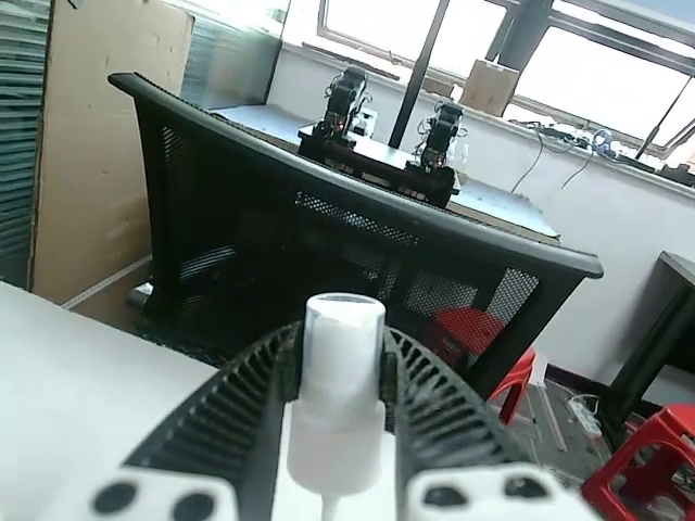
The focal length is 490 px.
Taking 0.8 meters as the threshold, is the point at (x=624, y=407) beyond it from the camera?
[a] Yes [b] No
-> a
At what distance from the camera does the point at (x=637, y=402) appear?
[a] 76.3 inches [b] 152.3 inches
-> a
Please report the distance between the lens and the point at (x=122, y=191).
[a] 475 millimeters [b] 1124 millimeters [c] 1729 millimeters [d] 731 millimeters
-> b
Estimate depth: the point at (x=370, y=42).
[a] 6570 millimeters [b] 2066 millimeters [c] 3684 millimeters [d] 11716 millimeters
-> b
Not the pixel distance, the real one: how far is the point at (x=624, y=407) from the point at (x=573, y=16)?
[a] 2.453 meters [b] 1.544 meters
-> b
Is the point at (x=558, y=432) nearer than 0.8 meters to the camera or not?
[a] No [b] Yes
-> a
